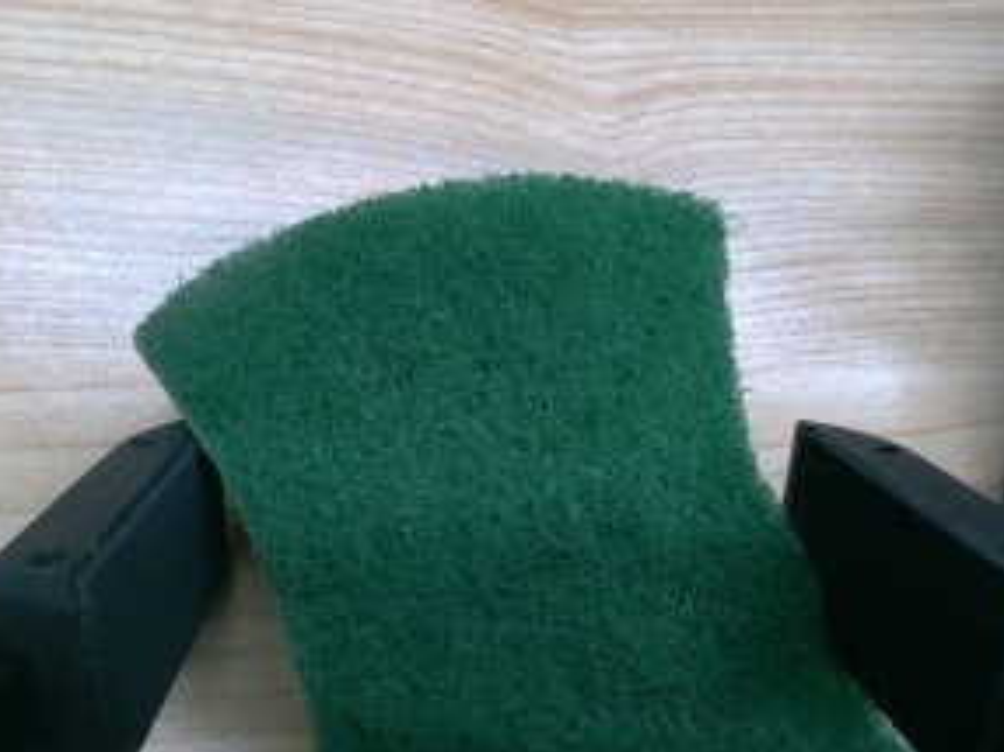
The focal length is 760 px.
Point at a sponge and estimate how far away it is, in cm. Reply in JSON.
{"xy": [442, 365], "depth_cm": 8.3}
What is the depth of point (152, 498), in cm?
7.5
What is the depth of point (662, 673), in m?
0.078
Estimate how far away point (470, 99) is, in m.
0.127
